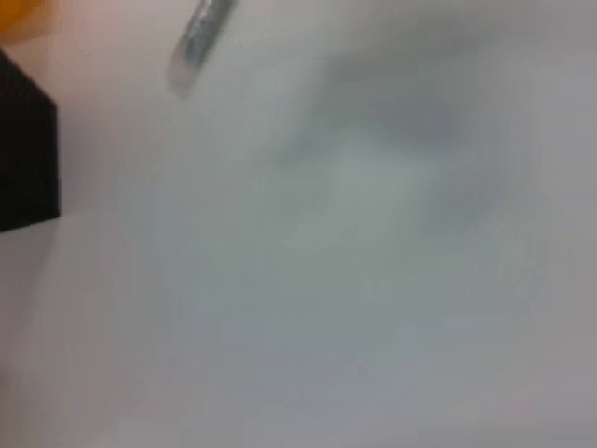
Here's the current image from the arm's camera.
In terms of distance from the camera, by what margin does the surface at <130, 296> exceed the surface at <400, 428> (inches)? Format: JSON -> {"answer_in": 1.7}
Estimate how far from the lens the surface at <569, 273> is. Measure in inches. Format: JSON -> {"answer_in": 9.5}
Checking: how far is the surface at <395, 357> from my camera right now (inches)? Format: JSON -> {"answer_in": 9.5}
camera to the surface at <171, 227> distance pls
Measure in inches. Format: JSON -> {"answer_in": 11.1}
